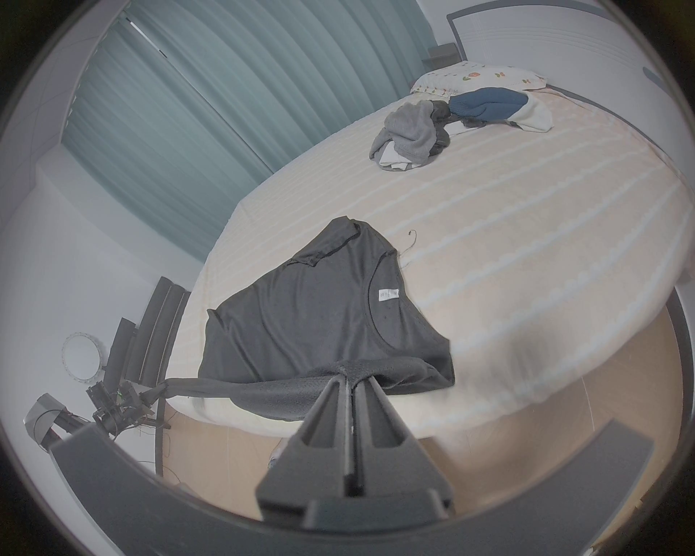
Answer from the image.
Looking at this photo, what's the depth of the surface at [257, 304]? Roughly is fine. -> 43 cm
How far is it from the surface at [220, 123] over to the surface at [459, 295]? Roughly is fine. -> 191 cm
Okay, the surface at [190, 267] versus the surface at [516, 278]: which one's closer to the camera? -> The surface at [516, 278]
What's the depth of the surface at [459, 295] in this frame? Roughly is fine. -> 22 cm
